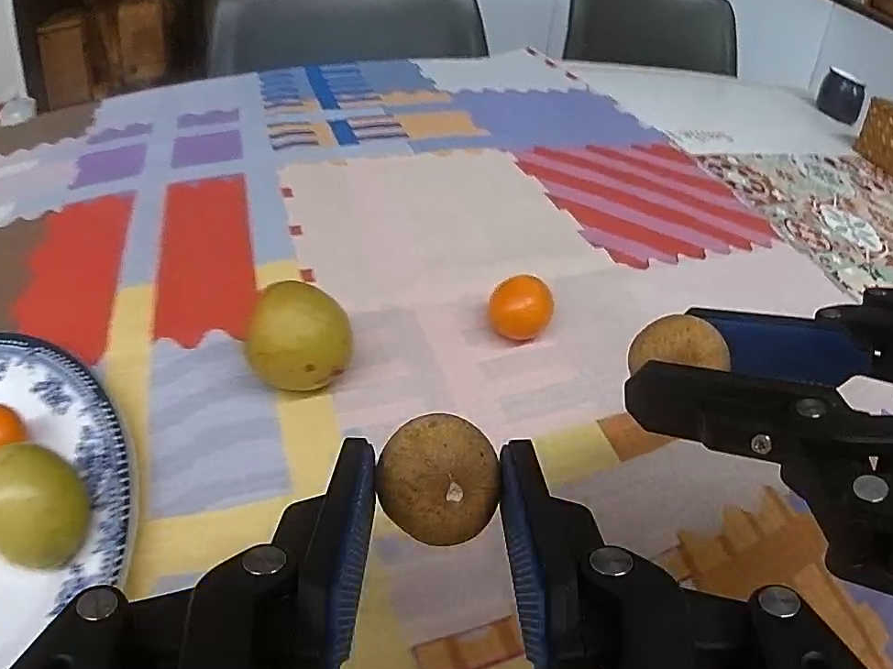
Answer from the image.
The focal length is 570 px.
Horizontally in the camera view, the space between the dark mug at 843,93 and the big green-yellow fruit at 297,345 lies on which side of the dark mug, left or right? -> Left
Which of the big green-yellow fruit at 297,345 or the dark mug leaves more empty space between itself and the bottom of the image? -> The dark mug
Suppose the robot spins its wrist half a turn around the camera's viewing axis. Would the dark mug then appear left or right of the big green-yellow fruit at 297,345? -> Left
